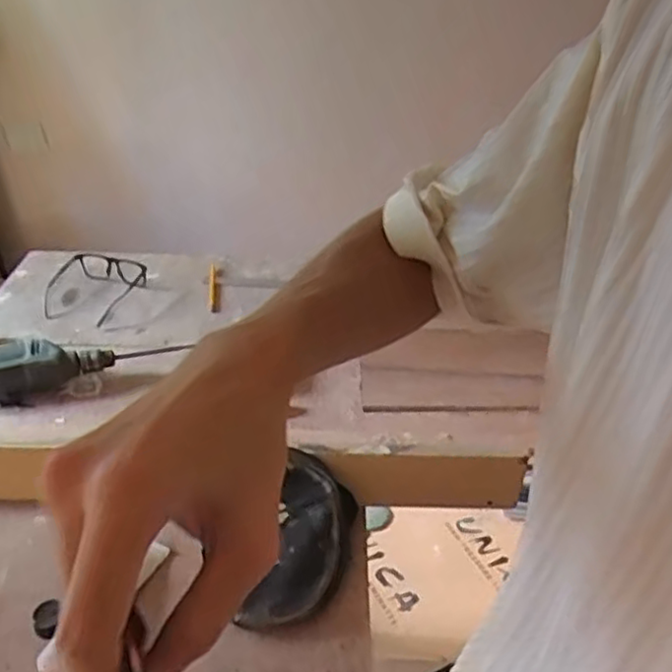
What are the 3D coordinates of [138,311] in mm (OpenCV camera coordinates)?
(-310, -38, 1056)

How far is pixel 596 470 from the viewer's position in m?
0.298

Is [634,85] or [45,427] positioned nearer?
[634,85]

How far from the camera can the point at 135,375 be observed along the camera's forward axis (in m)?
0.929

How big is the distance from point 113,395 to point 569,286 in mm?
718

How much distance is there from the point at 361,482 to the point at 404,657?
792 millimetres

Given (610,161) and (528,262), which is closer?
(610,161)

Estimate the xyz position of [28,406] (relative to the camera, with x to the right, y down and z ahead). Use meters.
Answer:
(-0.397, 0.091, 0.869)

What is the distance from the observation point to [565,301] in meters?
0.323

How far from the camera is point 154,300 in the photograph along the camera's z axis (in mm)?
1085

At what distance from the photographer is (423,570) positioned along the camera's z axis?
1.519 meters

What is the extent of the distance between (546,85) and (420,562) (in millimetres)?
1356

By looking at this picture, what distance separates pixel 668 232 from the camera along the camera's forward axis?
25.9 cm

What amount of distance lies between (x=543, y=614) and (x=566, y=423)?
0.104m

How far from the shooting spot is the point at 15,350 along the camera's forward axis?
89.5 centimetres

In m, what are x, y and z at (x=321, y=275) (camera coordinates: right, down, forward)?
(-0.007, -0.032, 0.353)

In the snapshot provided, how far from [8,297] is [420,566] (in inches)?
40.39

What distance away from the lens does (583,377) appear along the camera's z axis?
30.2 cm

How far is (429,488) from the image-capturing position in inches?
29.74

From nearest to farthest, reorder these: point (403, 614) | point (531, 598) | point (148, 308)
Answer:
point (531, 598)
point (148, 308)
point (403, 614)

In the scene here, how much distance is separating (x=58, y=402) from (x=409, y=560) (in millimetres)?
940

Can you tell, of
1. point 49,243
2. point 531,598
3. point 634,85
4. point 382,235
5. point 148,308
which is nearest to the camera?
point 634,85

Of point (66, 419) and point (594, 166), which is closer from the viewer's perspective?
point (594, 166)
